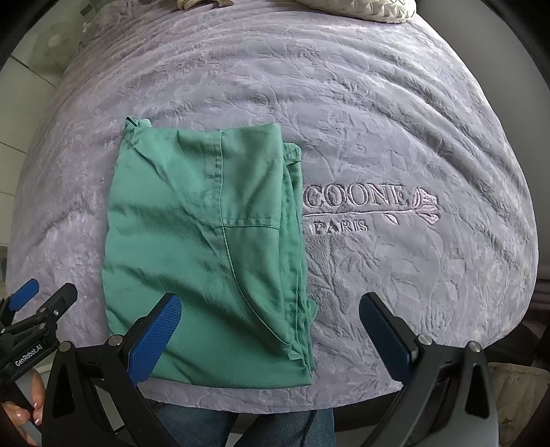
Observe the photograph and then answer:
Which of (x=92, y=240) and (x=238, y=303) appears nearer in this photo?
(x=238, y=303)

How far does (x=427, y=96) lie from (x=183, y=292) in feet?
1.53

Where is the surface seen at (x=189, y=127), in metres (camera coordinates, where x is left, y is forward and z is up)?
(0.122, 0.276, 0.160)

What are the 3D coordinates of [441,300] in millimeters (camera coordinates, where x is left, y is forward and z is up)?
(-208, 186, -81)

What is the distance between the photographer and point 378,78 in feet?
0.82

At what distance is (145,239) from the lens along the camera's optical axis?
212 millimetres

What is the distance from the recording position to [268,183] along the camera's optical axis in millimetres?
199

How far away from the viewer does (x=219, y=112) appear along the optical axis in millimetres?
272

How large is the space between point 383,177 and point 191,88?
33.7 cm

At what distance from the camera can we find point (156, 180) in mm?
223

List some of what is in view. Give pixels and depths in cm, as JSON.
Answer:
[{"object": "lilac bedspread", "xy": [396, 121], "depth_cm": 23.8}, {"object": "green garment", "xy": [206, 247], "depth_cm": 19.9}]

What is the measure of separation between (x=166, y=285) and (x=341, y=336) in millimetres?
187

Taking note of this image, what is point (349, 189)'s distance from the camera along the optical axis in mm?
232

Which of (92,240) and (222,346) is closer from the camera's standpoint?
(222,346)

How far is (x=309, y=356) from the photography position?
182 mm

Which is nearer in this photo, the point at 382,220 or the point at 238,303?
the point at 238,303

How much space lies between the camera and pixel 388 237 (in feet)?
0.69

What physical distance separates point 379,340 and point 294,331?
0.363ft
